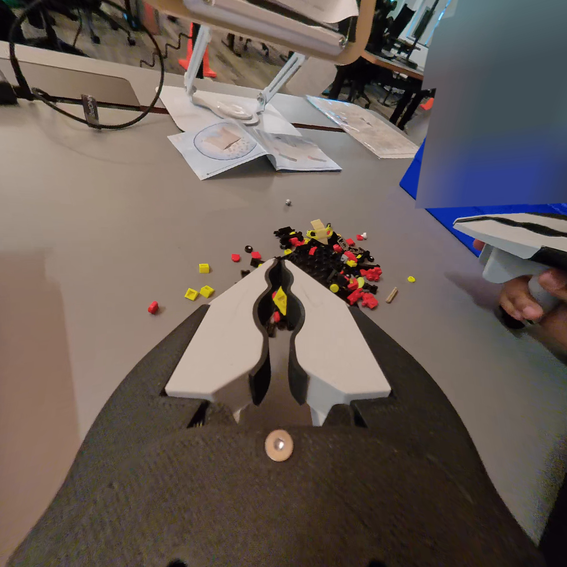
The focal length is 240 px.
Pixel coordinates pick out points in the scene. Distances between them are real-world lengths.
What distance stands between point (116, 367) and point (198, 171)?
23.8 cm

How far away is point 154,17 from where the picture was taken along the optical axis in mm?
2811

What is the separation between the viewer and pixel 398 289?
27.1cm

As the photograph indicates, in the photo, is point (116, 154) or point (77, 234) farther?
point (116, 154)

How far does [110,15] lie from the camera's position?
2.699 m

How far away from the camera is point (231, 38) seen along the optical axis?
11.305 ft

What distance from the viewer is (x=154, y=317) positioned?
0.174 metres

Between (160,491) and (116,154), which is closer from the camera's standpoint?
(160,491)

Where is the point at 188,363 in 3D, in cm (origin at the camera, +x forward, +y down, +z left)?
(7.2, 2.4, 2.9)

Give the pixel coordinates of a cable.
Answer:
(91, 116)

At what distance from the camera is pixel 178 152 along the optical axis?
0.308m

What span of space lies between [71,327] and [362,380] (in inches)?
7.20

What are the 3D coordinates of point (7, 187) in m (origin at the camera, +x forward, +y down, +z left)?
(0.203, -0.081, 0.235)

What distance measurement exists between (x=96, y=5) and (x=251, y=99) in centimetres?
201.9

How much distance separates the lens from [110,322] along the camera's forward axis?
0.163 meters

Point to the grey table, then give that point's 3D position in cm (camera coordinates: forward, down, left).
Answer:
[122,215], at (22.1, -6.3, 15.0)

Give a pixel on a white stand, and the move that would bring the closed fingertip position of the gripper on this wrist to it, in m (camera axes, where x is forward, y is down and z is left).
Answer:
[234,107], offset (0.263, -0.293, 0.086)

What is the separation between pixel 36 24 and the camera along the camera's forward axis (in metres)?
1.393

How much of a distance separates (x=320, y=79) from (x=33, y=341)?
2922 millimetres

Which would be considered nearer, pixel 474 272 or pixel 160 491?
pixel 160 491

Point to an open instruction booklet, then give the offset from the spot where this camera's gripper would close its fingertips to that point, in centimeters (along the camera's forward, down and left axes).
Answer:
(254, 150), offset (16.4, -16.2, 3.9)
